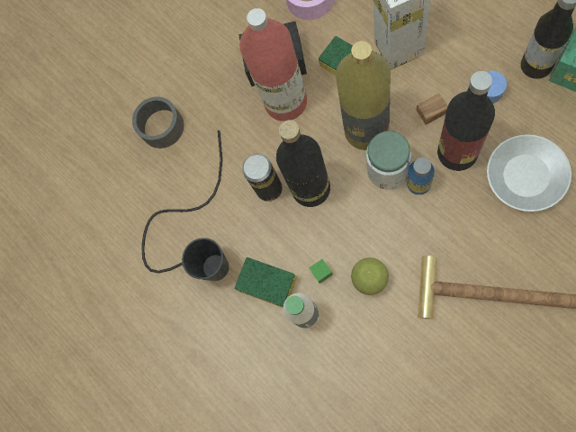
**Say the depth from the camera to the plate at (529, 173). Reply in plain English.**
The camera is separated from the plate at (529, 173) by 117.6 centimeters.

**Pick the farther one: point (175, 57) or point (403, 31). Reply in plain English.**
Depth comparison of point (175, 57) and point (403, 31): the farther is point (175, 57).

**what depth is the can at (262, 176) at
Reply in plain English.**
The distance between the camera and the can at (262, 176) comes out to 111.1 centimeters.

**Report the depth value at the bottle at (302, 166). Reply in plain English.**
The estimated depth of the bottle at (302, 166) from the camera is 102.5 centimeters.

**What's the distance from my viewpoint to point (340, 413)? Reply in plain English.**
The distance between the camera and point (340, 413) comes out to 112.2 centimeters.

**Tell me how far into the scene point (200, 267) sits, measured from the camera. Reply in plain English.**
From where the picture was taken, point (200, 267) is about 120.5 centimeters away.

